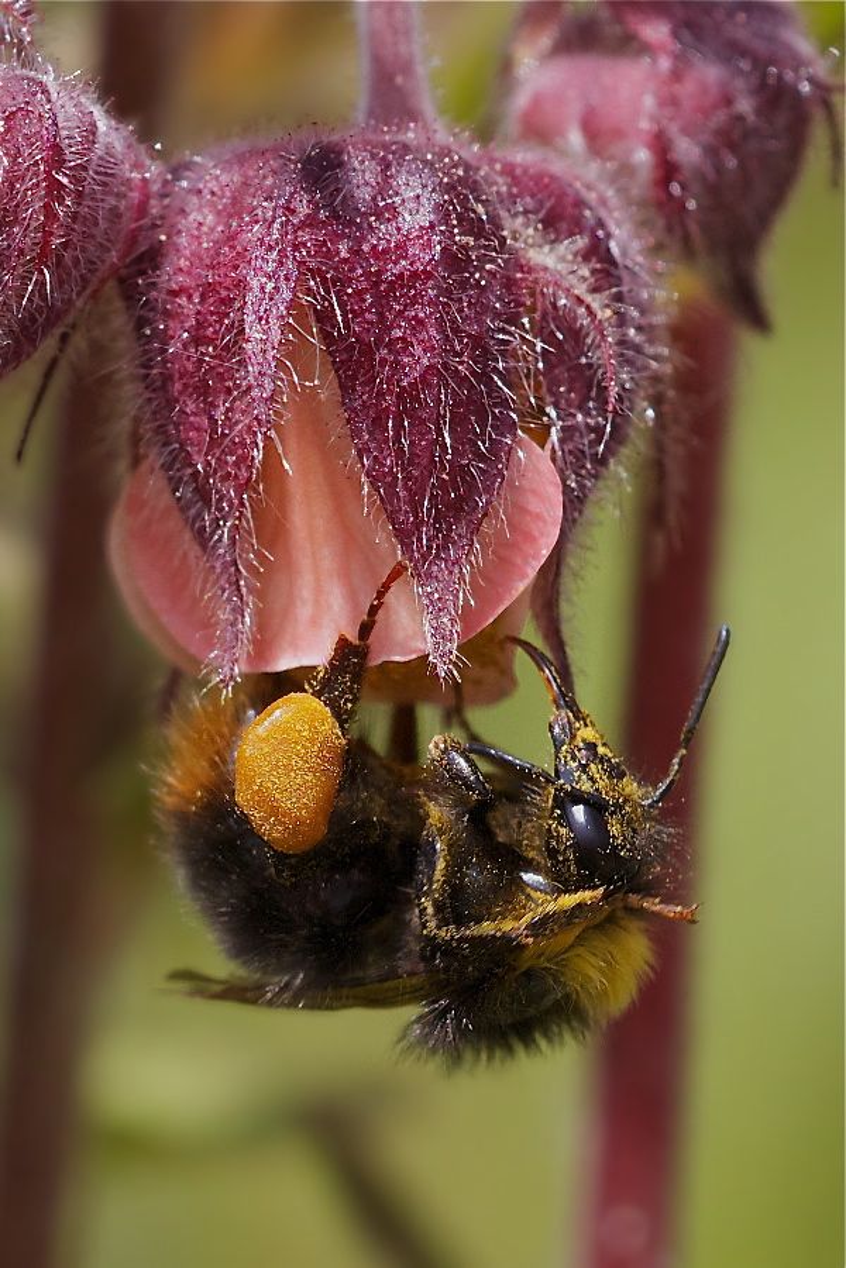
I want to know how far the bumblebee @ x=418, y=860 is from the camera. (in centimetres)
Close to 7.1 cm.
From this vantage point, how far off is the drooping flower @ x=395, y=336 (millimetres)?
67 mm.
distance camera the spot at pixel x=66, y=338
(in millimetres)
About 70 mm.
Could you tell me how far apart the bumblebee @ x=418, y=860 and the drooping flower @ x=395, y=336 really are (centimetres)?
About 1.3 cm.
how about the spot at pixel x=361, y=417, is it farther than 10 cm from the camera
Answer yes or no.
no
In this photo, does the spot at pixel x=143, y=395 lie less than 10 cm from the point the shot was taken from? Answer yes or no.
yes
